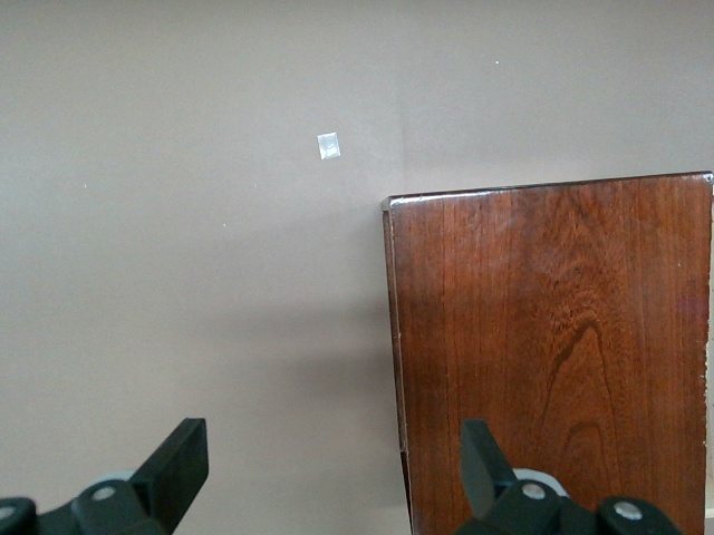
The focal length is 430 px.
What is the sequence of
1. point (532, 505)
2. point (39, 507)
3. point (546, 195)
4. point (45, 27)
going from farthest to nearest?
point (39, 507), point (45, 27), point (546, 195), point (532, 505)

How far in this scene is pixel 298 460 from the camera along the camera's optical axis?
0.59 metres

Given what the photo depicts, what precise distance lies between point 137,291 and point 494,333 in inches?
17.63

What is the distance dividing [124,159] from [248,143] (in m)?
0.16

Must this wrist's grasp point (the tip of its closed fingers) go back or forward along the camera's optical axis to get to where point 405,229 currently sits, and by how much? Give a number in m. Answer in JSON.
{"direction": "forward", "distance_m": 0.176}

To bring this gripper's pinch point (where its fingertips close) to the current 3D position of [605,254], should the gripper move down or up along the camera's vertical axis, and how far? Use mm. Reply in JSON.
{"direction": "up", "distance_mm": 76}

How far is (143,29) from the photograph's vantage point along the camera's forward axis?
1.686 ft

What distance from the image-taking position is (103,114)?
52.7cm

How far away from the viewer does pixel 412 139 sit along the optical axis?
0.53m

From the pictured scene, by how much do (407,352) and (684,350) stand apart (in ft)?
0.75

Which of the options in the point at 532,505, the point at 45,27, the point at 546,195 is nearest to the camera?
the point at 532,505

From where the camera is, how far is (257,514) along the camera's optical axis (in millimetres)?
599

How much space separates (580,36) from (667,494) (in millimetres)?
498

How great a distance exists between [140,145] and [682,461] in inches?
25.84

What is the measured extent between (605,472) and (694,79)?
476 millimetres

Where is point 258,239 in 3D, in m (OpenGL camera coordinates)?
(-0.129, 0.042, -0.547)

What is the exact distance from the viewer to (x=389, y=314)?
559 mm

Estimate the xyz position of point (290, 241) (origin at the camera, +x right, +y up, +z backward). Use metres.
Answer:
(-0.088, 0.039, -0.548)

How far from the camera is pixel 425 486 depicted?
0.37m

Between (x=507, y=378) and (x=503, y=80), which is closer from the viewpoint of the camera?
(x=507, y=378)

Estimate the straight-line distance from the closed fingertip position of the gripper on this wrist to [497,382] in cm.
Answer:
23.1

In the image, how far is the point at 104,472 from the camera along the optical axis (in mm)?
589

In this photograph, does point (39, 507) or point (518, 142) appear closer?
point (518, 142)

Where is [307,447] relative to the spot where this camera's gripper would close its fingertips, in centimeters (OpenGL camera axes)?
(-6.2, -17.5, -42.0)

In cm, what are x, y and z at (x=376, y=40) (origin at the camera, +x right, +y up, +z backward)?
(1.9, 27.8, -51.6)

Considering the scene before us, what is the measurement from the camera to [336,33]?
0.51 m

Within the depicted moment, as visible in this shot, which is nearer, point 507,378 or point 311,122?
point 507,378
